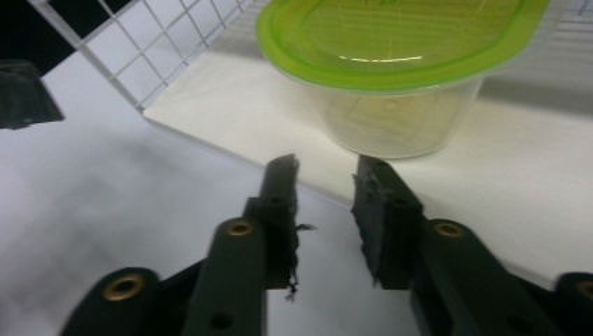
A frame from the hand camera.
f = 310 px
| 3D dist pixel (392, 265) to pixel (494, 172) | 0.085 m |
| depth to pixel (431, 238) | 0.067 m |
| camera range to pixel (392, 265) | 0.077 m |
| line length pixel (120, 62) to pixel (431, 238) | 0.344 m |
